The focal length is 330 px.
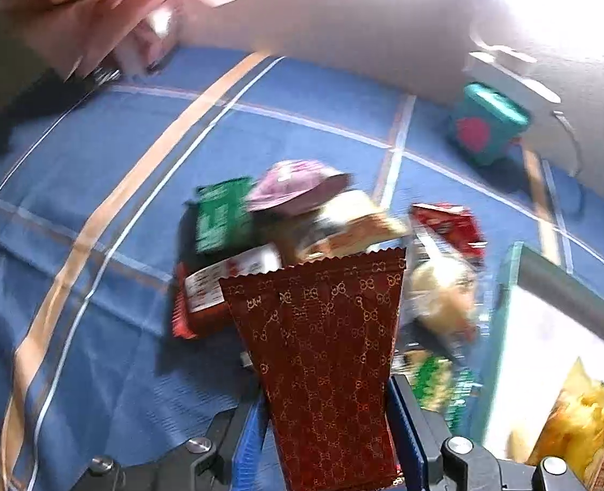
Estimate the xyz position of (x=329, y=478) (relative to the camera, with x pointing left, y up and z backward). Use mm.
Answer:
(-9, -84, -99)

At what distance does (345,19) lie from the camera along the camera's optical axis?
385 millimetres

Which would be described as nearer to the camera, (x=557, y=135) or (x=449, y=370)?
(x=449, y=370)

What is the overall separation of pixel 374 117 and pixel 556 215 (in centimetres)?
27.7

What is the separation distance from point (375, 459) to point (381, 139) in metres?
0.339

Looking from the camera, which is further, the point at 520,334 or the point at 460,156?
the point at 460,156

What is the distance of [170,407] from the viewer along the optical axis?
19.5 centimetres

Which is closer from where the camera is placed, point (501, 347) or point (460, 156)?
point (501, 347)

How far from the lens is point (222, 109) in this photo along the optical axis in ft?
1.209

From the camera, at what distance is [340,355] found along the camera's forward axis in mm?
100

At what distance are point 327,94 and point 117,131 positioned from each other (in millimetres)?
267

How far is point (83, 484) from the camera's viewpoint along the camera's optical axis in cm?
5.2

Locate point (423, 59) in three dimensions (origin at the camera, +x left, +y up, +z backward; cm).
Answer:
(-16.3, 27.2, -39.5)

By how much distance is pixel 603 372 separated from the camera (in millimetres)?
235

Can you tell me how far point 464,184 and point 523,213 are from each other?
8.7 centimetres

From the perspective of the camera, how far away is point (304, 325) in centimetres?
9.9

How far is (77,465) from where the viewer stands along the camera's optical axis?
0.159m
